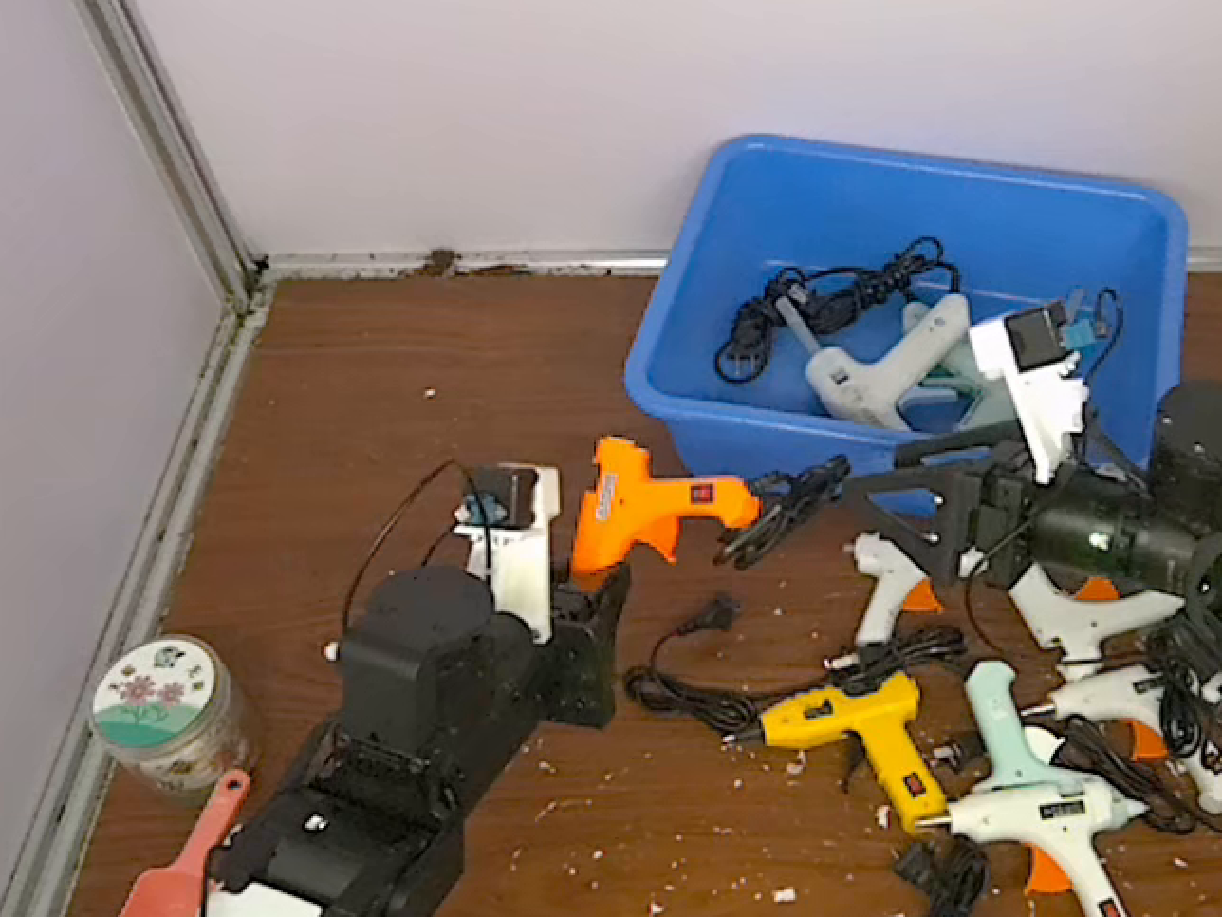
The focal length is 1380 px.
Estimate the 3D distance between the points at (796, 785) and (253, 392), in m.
0.59
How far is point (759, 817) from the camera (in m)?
0.92
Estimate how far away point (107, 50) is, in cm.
105.8
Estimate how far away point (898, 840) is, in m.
0.90
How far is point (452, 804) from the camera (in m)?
0.64
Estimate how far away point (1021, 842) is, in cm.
87.3
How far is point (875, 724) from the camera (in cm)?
93.6
